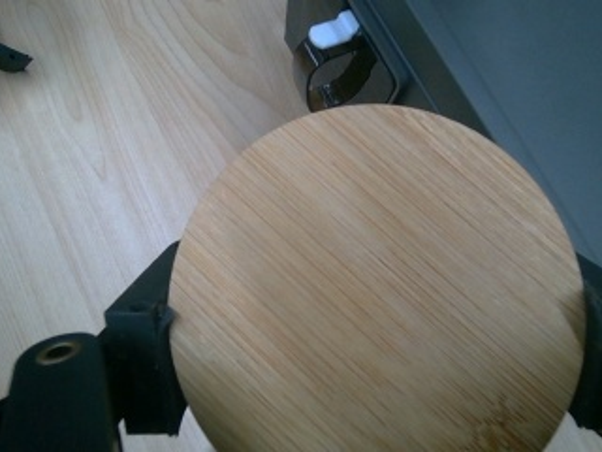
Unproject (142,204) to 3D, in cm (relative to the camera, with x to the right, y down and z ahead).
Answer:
(-10.9, -1.5, 28.6)

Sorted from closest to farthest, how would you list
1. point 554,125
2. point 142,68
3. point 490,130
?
point 490,130, point 554,125, point 142,68

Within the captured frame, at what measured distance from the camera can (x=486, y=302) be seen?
6.9 cm

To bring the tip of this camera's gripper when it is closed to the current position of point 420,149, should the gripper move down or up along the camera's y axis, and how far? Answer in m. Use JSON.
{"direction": "up", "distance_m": 0.020}

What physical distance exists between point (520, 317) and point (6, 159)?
1.087 ft

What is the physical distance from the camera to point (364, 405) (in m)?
0.068

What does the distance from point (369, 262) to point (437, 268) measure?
1.2 centimetres

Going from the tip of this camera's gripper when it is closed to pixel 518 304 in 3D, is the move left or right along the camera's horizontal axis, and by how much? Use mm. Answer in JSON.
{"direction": "right", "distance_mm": 23}

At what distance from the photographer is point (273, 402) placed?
69 mm

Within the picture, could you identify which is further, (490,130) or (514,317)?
(490,130)

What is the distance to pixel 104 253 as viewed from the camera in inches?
10.96

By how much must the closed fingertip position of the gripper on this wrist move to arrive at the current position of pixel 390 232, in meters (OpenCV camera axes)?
(0.001, -0.005, -0.040)

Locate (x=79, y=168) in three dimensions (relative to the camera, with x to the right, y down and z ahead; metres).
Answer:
(-0.152, -0.040, 0.290)

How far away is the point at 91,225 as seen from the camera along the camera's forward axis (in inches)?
11.11

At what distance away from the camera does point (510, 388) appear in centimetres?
6.8

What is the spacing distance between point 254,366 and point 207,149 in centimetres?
24.7

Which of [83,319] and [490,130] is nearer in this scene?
[490,130]

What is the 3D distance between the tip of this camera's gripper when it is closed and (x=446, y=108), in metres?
0.086

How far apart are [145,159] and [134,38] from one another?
0.097 meters

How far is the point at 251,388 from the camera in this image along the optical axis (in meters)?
0.070

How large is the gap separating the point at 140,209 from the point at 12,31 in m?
0.169

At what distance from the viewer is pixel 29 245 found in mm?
278

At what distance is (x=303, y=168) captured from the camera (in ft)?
0.243

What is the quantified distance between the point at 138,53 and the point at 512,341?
12.77 inches

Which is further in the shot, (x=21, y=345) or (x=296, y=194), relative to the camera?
(x=21, y=345)

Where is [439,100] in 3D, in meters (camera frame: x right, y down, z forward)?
(0.057, -0.051, 0.164)

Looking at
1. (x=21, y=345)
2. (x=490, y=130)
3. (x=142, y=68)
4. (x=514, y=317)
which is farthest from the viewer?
(x=142, y=68)
